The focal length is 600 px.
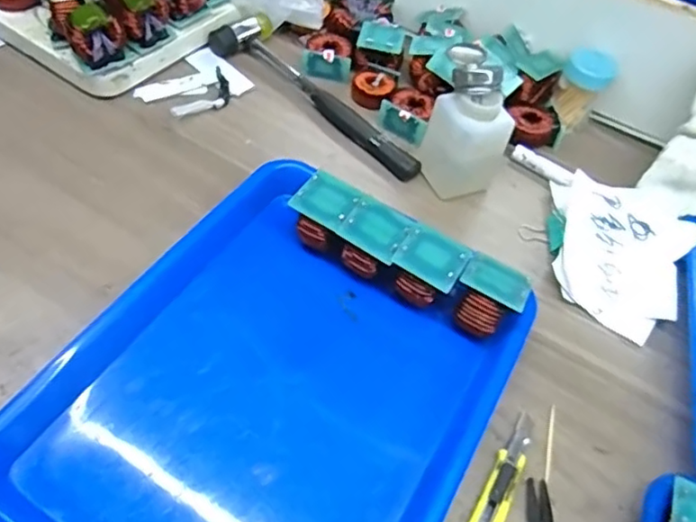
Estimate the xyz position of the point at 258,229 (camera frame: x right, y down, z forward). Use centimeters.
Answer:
(-7.3, -2.5, 48.4)

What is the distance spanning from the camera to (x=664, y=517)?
0.357 metres

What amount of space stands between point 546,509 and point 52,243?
40.7 cm

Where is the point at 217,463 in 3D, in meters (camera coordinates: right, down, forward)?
(-0.081, 0.126, 0.369)

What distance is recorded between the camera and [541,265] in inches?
20.31

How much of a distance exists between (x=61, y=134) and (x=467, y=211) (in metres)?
0.379

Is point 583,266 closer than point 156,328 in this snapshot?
No

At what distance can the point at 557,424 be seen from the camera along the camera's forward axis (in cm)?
42.5

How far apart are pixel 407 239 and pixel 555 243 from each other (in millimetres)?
157

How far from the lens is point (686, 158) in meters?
0.541

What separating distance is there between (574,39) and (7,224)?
56.2 cm

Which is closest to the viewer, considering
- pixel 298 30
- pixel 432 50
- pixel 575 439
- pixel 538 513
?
pixel 538 513

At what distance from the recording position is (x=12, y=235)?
464mm

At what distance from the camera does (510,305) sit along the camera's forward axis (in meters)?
0.420

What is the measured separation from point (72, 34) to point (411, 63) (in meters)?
0.328

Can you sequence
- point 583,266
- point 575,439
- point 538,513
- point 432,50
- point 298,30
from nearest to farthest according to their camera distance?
point 538,513
point 575,439
point 583,266
point 432,50
point 298,30

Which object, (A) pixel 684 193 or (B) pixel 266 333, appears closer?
(B) pixel 266 333

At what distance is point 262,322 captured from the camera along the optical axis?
1.447 feet

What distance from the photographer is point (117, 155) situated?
532 mm

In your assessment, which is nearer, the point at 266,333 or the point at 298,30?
the point at 266,333

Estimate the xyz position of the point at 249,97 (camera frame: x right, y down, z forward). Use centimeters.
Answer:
(-10.0, -16.6, 60.0)

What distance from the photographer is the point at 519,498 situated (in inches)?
15.00

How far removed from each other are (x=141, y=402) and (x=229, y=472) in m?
0.075
